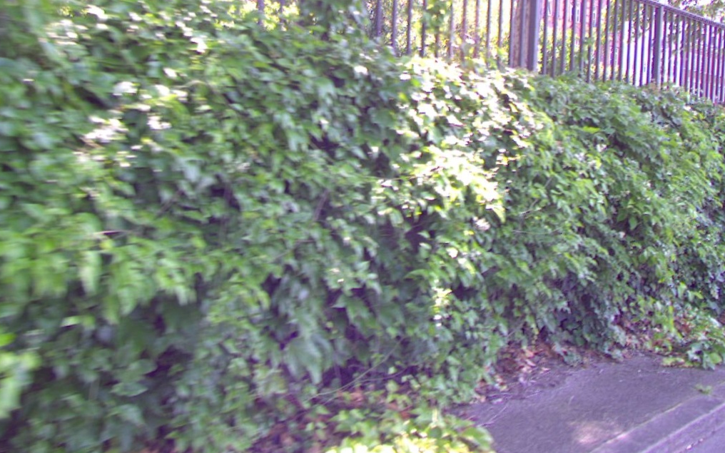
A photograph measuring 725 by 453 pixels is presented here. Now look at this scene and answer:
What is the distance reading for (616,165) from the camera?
4780 millimetres

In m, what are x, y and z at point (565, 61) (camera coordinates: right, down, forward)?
(1.57, -1.24, 5.52)

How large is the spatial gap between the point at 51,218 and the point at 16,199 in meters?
0.12

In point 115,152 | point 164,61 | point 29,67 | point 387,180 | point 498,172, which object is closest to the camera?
point 29,67

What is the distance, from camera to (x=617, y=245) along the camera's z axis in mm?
4788

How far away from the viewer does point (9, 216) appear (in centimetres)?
198

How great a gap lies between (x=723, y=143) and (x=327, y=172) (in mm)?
4424

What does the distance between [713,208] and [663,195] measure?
4.18 feet

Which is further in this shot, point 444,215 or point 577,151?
point 577,151

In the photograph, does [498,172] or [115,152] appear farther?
[498,172]

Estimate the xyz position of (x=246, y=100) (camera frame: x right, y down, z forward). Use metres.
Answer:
(-0.46, -0.48, 2.77)

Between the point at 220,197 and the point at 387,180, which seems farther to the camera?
the point at 387,180

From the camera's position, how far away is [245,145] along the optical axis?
2.76 metres

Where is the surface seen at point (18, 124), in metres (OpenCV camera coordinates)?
(-1.05, -0.30, 2.08)

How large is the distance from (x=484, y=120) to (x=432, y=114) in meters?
0.30

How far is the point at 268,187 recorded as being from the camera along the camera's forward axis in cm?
314

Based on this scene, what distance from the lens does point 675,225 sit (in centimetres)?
496

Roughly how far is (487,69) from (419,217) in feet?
4.17

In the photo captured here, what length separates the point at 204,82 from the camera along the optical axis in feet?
8.67

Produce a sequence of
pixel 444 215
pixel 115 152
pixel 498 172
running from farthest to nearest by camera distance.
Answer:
pixel 498 172 → pixel 444 215 → pixel 115 152

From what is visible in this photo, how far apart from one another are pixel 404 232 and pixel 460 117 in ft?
2.30

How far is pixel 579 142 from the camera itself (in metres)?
4.61

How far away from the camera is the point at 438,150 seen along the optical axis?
3.68m
